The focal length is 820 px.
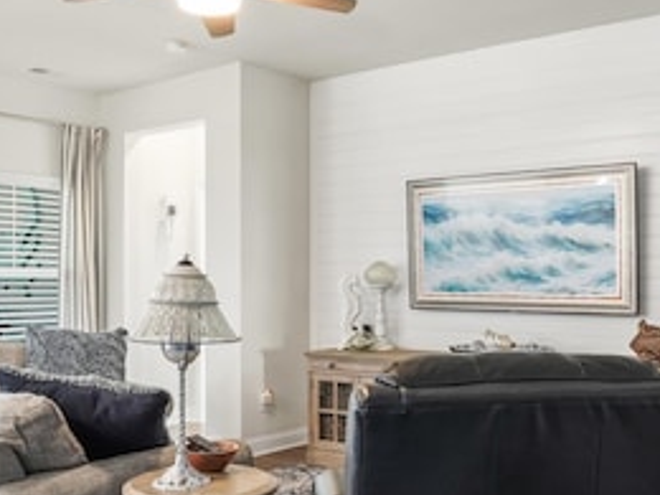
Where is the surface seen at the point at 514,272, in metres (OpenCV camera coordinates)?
(1.16, 0.16, 5.07)

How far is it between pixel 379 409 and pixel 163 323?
1.10 meters

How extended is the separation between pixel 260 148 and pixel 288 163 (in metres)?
0.29

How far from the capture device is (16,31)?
5079mm

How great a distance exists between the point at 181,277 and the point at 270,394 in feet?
10.8

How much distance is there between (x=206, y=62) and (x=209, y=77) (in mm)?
199

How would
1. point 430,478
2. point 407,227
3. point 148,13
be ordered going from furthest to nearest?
point 407,227
point 148,13
point 430,478

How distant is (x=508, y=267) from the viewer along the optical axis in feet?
16.7

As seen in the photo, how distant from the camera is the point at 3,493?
7.92ft

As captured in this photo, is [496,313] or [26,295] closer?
[496,313]

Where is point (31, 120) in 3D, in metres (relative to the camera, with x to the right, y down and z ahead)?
(-2.26, -0.96, 6.43)

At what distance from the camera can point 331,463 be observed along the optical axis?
5.29m

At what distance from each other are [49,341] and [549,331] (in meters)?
3.09

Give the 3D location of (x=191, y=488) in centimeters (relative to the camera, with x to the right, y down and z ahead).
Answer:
(-41, 72, 246)

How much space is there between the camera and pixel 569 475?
1.72 meters

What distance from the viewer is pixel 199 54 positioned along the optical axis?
5.57 meters

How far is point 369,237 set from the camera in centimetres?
584

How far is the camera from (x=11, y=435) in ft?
8.25

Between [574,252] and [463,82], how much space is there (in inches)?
54.8

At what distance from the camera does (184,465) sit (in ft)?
8.28

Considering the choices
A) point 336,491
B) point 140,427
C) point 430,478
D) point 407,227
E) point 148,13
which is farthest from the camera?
point 407,227

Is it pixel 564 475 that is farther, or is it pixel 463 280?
pixel 463 280

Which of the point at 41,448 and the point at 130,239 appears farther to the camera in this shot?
the point at 130,239
